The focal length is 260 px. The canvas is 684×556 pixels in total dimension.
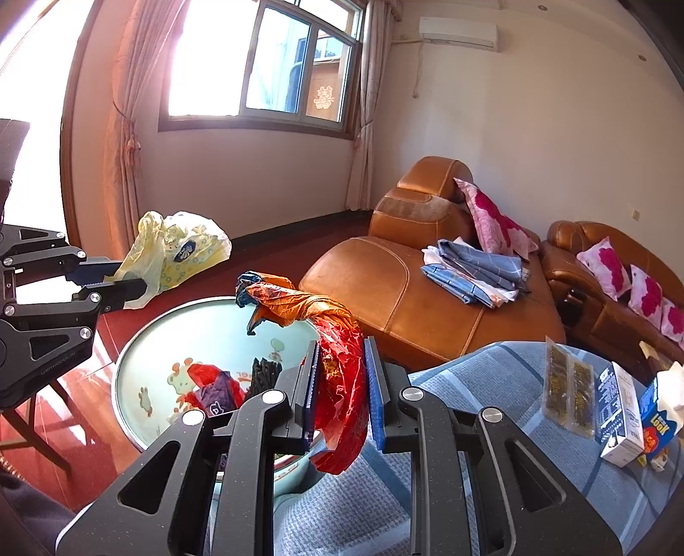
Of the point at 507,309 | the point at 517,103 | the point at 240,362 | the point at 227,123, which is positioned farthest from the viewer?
the point at 517,103

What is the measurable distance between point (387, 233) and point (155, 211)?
1202mm

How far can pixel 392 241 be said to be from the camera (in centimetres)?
116.0

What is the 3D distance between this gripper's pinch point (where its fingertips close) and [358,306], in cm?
70.7

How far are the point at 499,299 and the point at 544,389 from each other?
0.621 meters

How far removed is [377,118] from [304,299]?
2.820 metres

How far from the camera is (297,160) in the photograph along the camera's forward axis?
6.097 feet

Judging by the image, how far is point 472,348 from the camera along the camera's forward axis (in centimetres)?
66.4

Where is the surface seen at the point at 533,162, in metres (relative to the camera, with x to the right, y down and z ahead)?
(1.736, -1.053, 1.694)

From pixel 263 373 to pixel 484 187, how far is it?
249.3 centimetres

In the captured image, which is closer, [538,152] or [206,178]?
[206,178]

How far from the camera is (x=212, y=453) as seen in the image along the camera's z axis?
0.061 meters

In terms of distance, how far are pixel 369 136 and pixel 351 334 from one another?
8.475ft

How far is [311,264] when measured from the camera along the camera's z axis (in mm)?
1775

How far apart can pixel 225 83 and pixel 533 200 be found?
256.3 cm

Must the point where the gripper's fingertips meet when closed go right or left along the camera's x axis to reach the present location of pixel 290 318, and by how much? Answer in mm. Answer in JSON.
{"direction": "left", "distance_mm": 28}

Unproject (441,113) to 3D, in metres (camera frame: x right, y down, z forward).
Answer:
(0.985, -1.597, 2.009)

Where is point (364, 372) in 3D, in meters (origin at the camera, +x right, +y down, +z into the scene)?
(0.011, 0.037, 0.103)

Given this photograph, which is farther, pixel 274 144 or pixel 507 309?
pixel 274 144

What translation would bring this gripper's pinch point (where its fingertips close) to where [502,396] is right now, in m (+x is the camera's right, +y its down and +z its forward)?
(0.148, 0.069, 0.061)

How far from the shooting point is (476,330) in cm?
69.5

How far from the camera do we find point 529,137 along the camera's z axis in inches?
64.06

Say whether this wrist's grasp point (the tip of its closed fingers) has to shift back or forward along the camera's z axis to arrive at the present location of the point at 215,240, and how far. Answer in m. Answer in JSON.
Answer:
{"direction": "forward", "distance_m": 0.071}

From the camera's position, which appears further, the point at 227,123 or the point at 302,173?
the point at 302,173

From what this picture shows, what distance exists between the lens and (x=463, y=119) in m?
1.926

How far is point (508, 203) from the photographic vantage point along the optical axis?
6.497ft

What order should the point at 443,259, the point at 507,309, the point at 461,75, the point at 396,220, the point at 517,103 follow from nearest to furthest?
the point at 507,309, the point at 443,259, the point at 396,220, the point at 517,103, the point at 461,75
